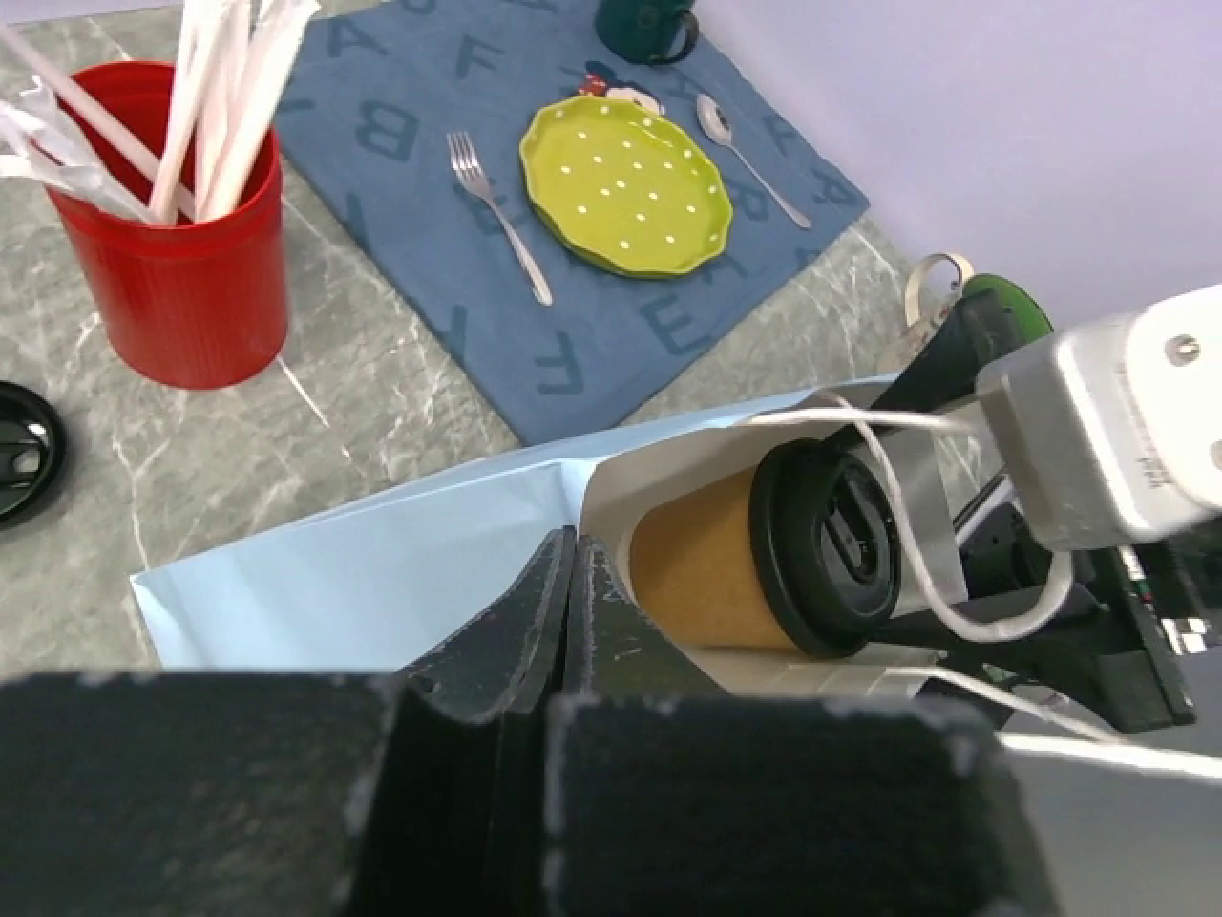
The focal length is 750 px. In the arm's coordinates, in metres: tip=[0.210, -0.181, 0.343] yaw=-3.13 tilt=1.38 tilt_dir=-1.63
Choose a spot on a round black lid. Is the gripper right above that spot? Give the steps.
Round black lid: at (825, 543)
Going straight down, the gripper lands at: (392, 748)
Gap right in the image ≈ 0.122 m
Gap up in the image ≈ 0.051 m
Image right, in the arm's axes = (cos(yaw), sin(yaw)) = (cos(-3.13), sin(-3.13)) = (-1.000, -0.012)
Image up, in the arm's axes = (-sin(yaw), cos(yaw)) = (0.012, -1.000)
Move = gap right × image right + gap up × image up = 0.122 × (-1.000, -0.012) + 0.051 × (0.012, -1.000) = (-0.121, -0.052) m
Goal = tip + move = (0.210, -0.181) + (-0.121, -0.052) = (0.089, -0.233) m
Distance to move = √((-0.121)² + (-0.052)²) = 0.132 m
Lined up (within 0.02 m)? 0.132 ≥ 0.02, so no
